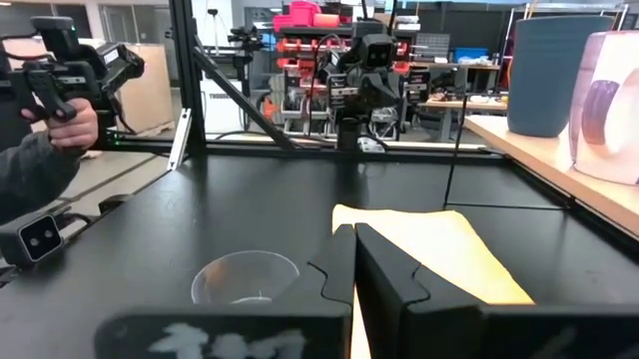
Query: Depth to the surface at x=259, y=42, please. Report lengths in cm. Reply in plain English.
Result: The surface at x=259, y=42 has a depth from the camera of 332.5 centimetres.
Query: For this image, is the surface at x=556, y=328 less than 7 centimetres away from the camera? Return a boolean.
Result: True
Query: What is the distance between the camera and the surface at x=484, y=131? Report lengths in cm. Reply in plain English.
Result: The surface at x=484, y=131 appears at a camera distance of 41.0 centimetres.
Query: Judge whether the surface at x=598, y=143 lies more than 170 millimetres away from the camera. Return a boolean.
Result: True
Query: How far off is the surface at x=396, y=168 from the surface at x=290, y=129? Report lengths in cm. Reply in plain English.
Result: The direct distance between the surface at x=290, y=129 and the surface at x=396, y=168 works out to 183.7 centimetres.
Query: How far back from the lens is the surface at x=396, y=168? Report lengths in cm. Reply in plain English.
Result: From the lens, the surface at x=396, y=168 is about 69.8 centimetres away.
